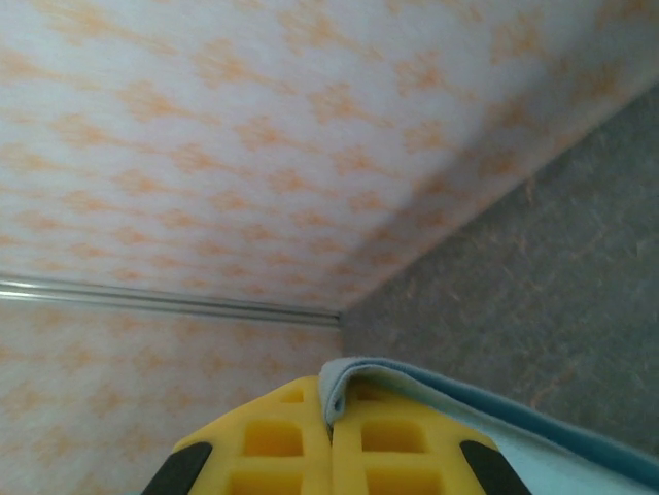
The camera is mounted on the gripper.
[INFO] distant one of pixel (435, 426), pixel (462, 252): pixel (462, 252)
[INFO] viewer distance to pixel (291, 395) (inches): 3.1
[INFO] depth of pixel (499, 74) (inches): 16.4
[INFO] pixel (217, 322) z distance from camera (inches): 34.2
